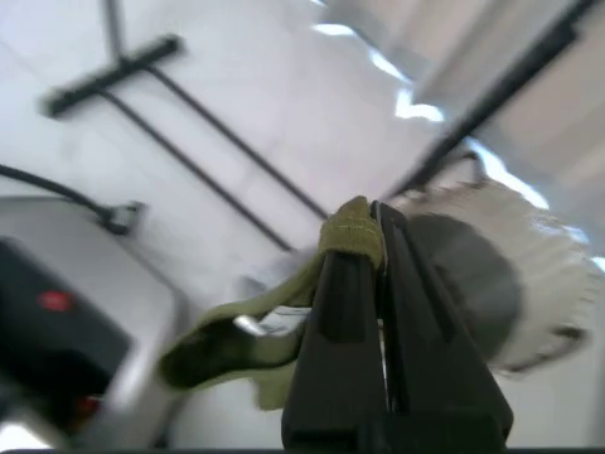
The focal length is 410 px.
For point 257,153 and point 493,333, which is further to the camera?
point 257,153

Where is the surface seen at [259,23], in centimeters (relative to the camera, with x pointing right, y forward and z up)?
(-13.5, 130.4, 64.3)

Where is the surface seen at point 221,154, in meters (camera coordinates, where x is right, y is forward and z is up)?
(-0.206, 1.072, 0.186)

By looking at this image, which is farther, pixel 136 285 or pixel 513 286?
pixel 513 286

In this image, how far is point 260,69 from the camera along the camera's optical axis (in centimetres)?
123.1

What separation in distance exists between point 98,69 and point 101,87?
0.075 metres

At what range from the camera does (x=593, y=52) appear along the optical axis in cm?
96.4

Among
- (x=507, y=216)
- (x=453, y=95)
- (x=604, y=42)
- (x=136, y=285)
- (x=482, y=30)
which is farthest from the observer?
(x=453, y=95)

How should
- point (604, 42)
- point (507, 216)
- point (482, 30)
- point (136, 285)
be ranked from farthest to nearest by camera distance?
point (482, 30), point (604, 42), point (507, 216), point (136, 285)

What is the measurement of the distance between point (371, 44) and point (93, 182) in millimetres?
982

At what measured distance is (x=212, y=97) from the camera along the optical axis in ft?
3.762

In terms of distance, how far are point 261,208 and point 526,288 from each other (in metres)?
0.634

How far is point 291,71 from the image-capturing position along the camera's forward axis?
126.7 cm

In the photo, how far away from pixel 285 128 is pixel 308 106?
116mm

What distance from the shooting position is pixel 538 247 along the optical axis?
2.504 feet

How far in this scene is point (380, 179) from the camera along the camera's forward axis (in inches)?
47.18

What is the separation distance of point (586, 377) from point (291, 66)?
129.1 cm

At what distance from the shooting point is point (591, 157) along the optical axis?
3.734 feet

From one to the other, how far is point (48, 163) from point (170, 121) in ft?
0.943

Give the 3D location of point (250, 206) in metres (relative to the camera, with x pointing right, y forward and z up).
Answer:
(-0.128, 1.038, 0.052)

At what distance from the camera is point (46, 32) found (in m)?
1.070

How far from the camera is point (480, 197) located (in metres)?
0.734

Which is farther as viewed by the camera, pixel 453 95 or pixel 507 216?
pixel 453 95
